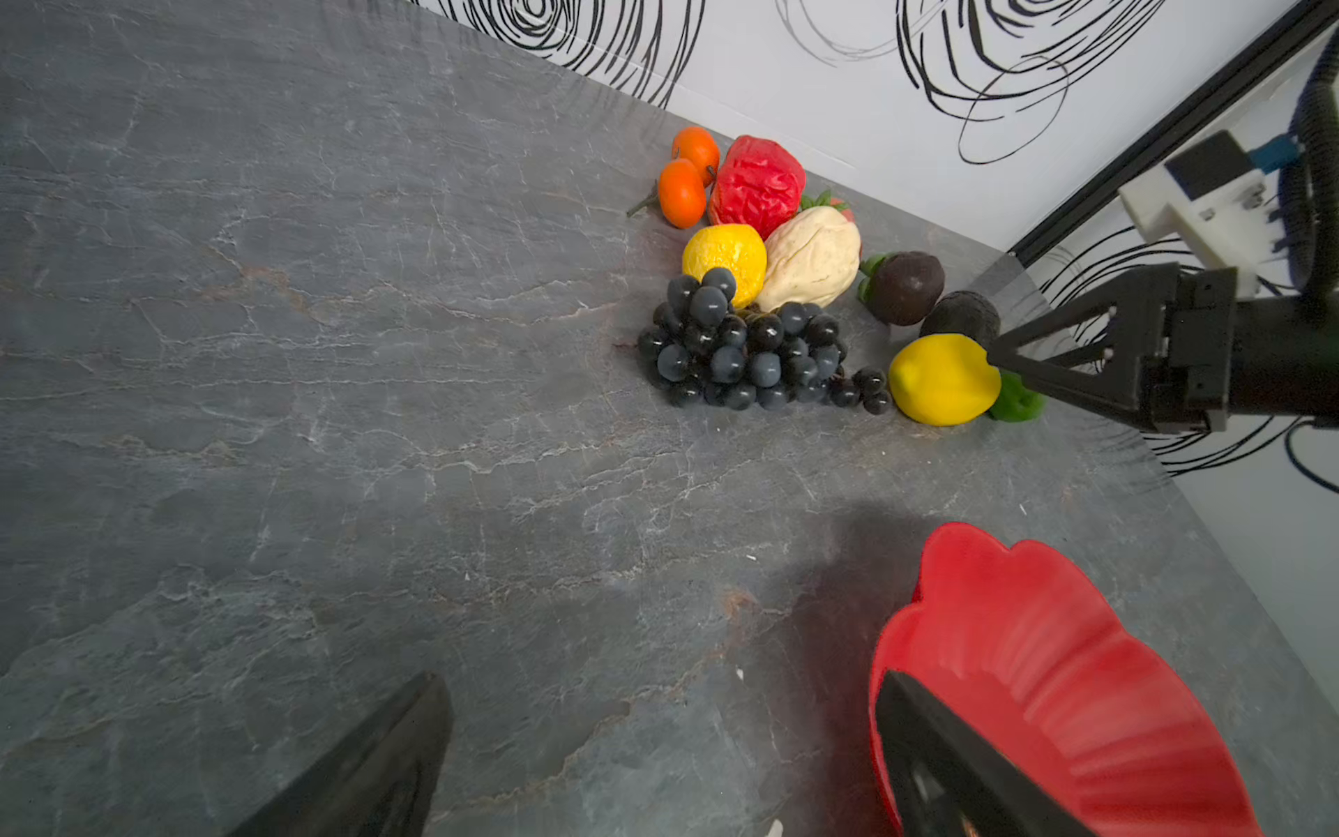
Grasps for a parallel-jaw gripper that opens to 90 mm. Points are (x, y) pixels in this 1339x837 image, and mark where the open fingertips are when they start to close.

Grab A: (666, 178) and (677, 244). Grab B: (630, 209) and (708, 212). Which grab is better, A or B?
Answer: A

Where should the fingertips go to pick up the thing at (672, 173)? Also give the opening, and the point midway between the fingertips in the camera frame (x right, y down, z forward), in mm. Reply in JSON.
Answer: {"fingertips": [[637, 177], [710, 246]], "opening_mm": 75, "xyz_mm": [6, -151, 355]}

